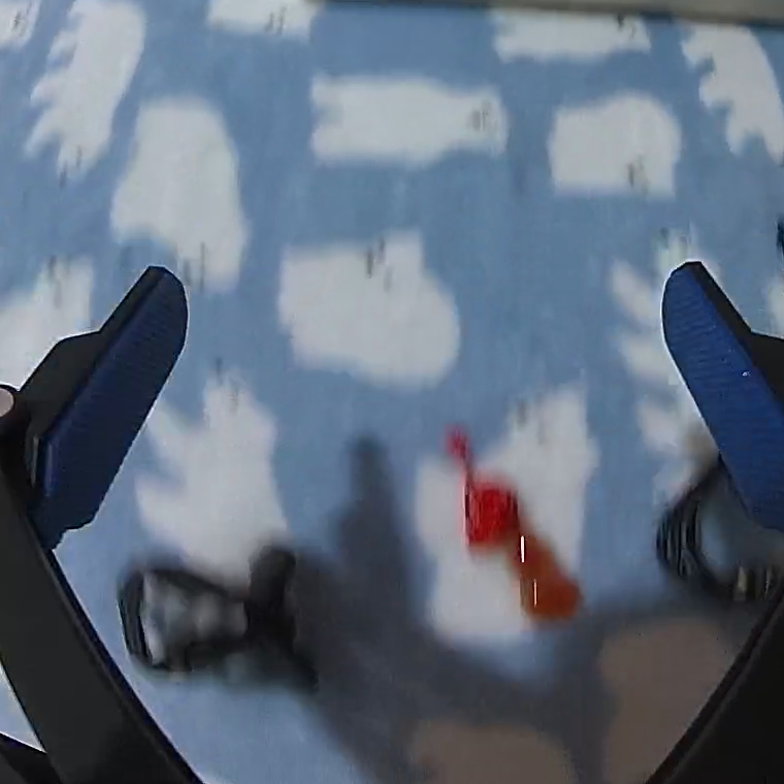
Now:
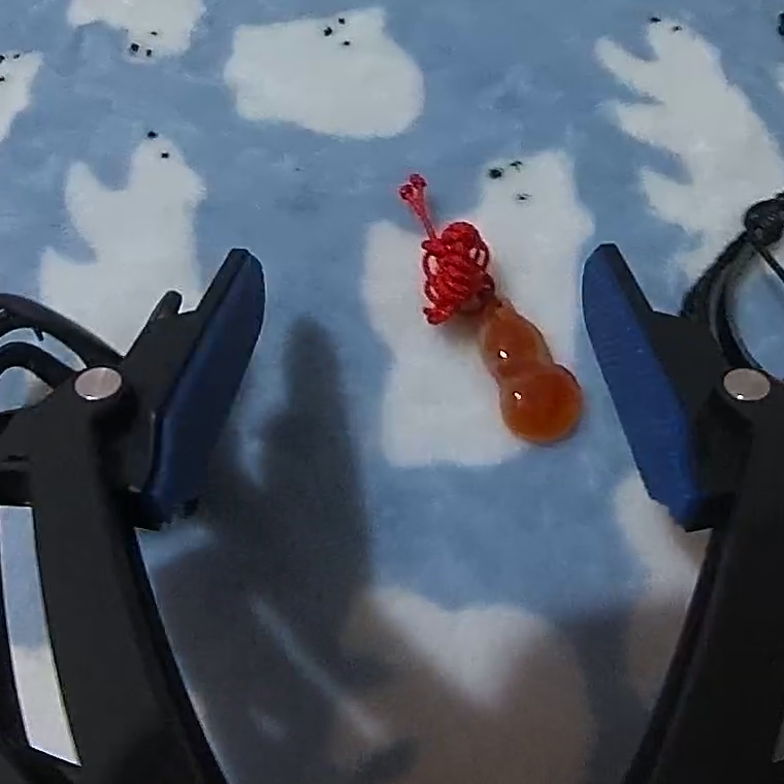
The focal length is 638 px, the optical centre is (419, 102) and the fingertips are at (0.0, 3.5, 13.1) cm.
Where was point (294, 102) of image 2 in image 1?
[348, 343]
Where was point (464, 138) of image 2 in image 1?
[496, 380]
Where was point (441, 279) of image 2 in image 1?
[480, 520]
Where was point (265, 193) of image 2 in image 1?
[330, 435]
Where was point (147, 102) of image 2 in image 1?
[209, 338]
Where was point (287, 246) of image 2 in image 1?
[352, 484]
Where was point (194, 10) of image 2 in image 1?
[240, 234]
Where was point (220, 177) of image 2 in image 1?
[289, 419]
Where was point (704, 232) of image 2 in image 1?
[684, 458]
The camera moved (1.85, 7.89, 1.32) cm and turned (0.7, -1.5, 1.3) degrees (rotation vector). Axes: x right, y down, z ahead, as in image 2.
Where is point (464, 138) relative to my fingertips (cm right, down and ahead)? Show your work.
Match in image 1: (496, 380)
Lens distortion: too large to triangulate
Estimated depth ≈ 16.9 cm
Right of the camera = (x - centre x) · depth / focal length = (464 - 419) · 16.9 / 638 = 1.2 cm
Down from the camera = (y - centre y) · depth / focal length = (138 - 102) · 16.9 / 638 = 1.0 cm
From the fingertips = (right, down, depth) - fingertips = (1.2, 1.0, 16.9) - (0.0, 3.5, 13.1) = (1.2, -2.5, 3.8) cm
If I closed now, would that point be between the fingertips? no
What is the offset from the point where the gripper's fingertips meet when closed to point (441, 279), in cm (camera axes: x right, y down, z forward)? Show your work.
Match in image 1: (480, 520)
Lens distortion: too large to triangulate
Estimated depth ≈ 12.8 cm
Right of the camera ≈ 0.4 cm
Down from the camera ≈ 3.7 cm
From the fingertips = (right, down, depth) - fingertips = (0.4, 3.7, 12.8) - (0.0, 3.5, 13.1) = (0.4, 0.2, -0.3) cm
If I closed now, would that point be between the fingertips? yes
